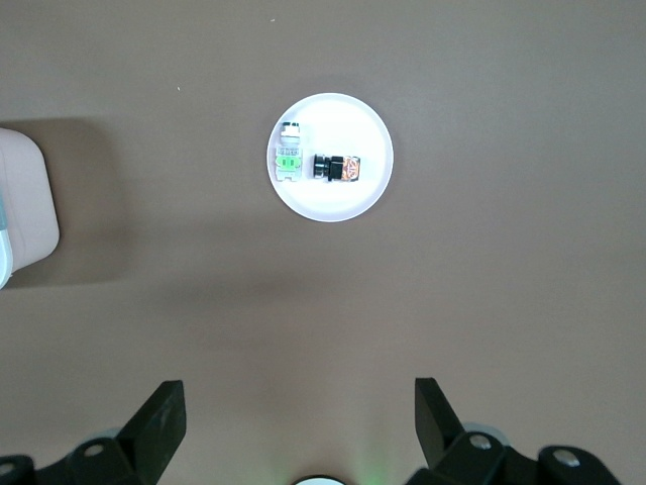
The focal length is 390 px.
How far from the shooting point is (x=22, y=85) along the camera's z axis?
0.570 meters

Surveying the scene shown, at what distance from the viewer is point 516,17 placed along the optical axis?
539mm

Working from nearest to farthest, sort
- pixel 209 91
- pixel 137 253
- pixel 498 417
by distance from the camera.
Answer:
pixel 209 91
pixel 137 253
pixel 498 417

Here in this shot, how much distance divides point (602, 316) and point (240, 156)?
2.064 feet

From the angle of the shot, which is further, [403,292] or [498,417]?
[498,417]

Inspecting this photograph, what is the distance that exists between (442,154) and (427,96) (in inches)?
3.37

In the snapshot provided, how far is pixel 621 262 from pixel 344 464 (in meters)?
0.571

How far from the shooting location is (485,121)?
0.569 meters

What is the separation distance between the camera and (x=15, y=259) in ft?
1.626

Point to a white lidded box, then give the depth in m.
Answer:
[24, 201], 0.523 m

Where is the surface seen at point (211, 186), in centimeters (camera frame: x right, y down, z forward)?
(-17.4, -8.8, 59.6)

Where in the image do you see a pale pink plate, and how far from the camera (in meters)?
(338, 207), 0.595 meters

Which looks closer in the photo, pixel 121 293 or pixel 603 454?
pixel 121 293

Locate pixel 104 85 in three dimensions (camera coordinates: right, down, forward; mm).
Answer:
(-324, -233, 568)

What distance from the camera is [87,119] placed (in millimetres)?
579

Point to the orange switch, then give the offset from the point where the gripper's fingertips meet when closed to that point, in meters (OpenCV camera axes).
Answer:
(336,169), offset (0.027, -0.168, 0.400)

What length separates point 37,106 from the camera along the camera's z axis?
0.576 meters

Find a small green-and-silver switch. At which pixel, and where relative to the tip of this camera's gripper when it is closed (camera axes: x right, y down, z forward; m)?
[289, 156], offset (-0.041, -0.185, 0.395)

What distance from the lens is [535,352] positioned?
2.108 feet

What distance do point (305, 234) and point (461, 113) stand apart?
29.3 centimetres

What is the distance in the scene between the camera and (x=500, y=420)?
2.198 ft
